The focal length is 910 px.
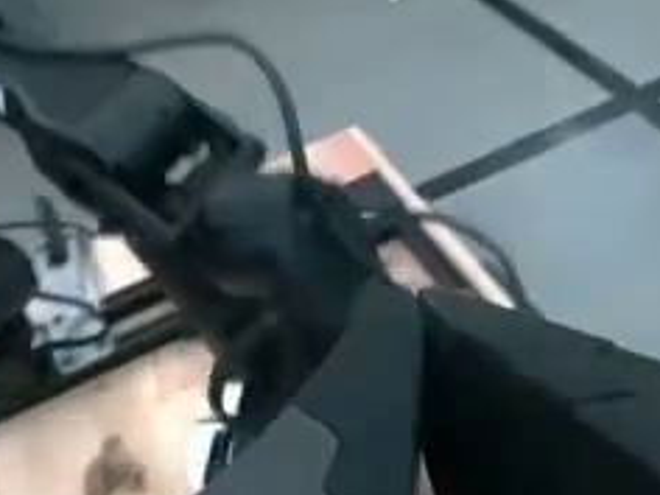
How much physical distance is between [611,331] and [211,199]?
1412 mm

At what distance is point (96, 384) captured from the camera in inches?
32.00

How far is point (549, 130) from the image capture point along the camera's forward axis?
2.165m

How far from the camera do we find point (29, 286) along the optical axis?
75.2cm

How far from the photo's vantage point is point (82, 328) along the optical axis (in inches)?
32.40

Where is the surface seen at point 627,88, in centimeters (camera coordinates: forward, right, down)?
(221.8, 73.8, -39.7)

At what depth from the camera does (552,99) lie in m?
2.250

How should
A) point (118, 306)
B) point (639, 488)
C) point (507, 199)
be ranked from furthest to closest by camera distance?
point (507, 199) > point (118, 306) > point (639, 488)

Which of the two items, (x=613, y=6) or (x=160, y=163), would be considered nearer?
(x=160, y=163)

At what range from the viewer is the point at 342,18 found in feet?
8.935

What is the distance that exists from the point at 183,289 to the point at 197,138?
3.28 inches

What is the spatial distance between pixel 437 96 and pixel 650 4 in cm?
68.1

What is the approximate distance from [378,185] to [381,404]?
32.48 inches

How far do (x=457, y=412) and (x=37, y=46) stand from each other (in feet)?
1.431

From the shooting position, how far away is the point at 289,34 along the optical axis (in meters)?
2.712

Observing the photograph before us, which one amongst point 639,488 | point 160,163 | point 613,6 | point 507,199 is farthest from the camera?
point 613,6

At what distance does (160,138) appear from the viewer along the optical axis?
0.451m

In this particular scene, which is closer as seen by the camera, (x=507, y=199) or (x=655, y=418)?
(x=655, y=418)

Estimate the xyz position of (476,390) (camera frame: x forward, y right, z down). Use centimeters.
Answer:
(7.8, 1.2, 1.2)

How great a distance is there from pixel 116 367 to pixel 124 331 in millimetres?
34

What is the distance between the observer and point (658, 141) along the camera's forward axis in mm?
2066

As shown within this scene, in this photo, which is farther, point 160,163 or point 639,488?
point 160,163

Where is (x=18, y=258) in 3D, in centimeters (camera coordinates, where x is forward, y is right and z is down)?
(73.4, -25.3, 0.8)
